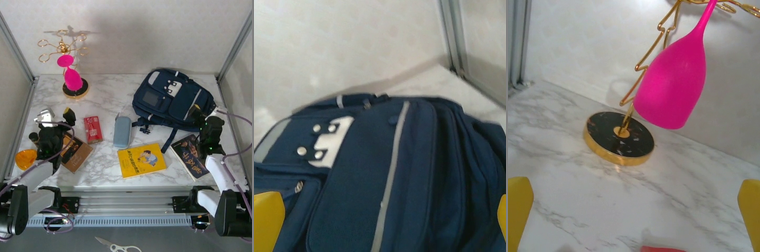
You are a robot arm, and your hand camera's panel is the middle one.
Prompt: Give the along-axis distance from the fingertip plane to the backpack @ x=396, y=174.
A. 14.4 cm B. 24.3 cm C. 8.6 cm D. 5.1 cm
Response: A

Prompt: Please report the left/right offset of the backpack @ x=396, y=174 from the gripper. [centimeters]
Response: right by 0.6 cm

